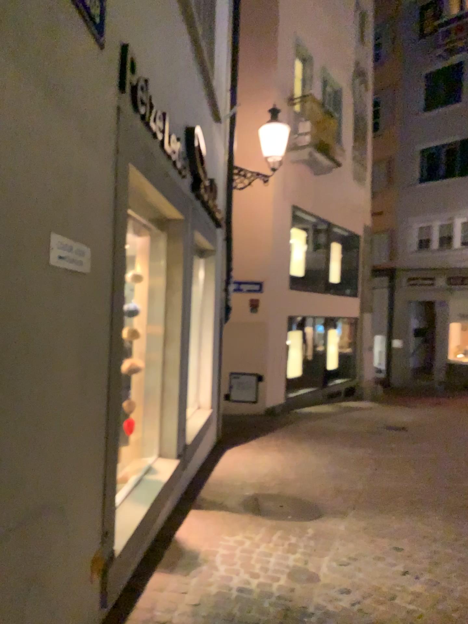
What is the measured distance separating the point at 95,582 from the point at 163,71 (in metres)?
2.69

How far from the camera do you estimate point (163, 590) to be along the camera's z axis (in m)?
2.71

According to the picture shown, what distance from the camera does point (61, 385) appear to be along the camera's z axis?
1.76 meters

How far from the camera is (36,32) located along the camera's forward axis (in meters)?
1.46

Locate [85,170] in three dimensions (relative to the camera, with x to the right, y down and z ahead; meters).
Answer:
(-0.54, -0.49, 1.89)

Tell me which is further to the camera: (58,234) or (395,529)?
(395,529)

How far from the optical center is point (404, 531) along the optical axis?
369 cm

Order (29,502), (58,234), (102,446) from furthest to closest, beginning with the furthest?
(102,446)
(58,234)
(29,502)

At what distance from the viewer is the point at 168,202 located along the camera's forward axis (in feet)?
11.2

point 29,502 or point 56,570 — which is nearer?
point 29,502

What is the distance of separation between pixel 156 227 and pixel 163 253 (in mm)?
214

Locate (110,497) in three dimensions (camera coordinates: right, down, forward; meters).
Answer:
(-0.56, 0.87, 2.36)

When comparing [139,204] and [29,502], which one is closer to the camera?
[29,502]

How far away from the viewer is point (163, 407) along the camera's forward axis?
4.30 m

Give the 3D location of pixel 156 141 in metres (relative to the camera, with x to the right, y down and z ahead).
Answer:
(-0.42, -0.89, 2.84)

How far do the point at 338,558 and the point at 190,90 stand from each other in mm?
3331

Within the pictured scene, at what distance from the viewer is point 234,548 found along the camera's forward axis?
131 inches

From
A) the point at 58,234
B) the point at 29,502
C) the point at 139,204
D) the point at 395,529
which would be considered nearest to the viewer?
the point at 29,502

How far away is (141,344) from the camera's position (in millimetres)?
4027

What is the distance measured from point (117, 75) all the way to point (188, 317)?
2.24 meters

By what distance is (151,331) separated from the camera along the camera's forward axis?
414cm

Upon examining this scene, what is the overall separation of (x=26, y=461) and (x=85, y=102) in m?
1.23

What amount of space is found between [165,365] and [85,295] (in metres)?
2.32
